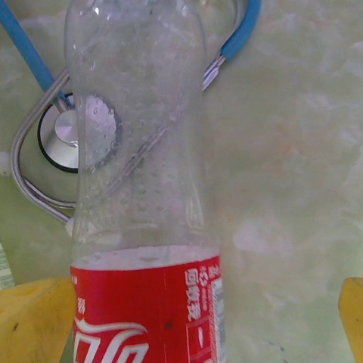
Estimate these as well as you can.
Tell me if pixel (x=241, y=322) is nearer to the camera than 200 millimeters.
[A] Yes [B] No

[A] Yes

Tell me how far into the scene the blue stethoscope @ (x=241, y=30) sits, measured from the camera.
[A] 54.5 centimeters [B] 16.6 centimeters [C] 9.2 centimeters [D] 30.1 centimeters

[B] 16.6 centimeters

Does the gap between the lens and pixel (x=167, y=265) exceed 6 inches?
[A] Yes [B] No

[B] No

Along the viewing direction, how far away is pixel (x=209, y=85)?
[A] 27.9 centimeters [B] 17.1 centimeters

[B] 17.1 centimeters

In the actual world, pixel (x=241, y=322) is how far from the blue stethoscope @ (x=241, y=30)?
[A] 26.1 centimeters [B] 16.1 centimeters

[B] 16.1 centimeters

